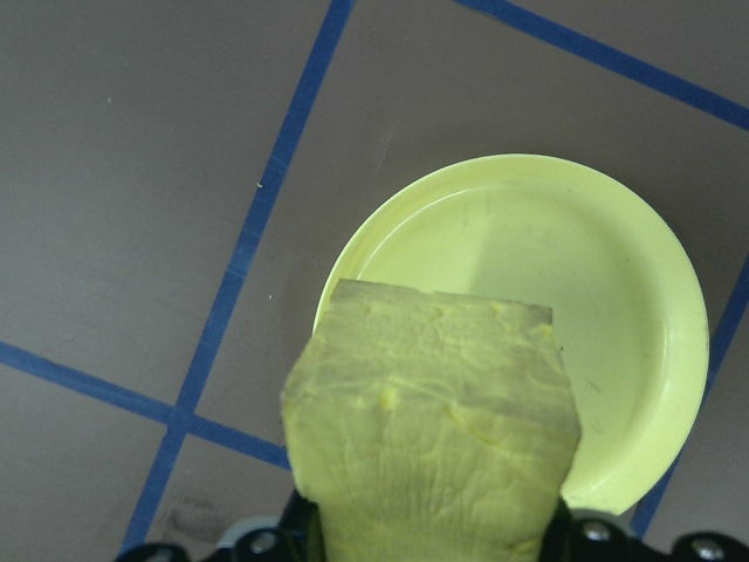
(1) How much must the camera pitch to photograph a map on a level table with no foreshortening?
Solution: Around 5°
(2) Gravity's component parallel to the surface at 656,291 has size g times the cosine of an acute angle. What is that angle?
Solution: Around 67°
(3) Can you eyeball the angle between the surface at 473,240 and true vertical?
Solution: Around 88°
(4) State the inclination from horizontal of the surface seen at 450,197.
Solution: Around 23°
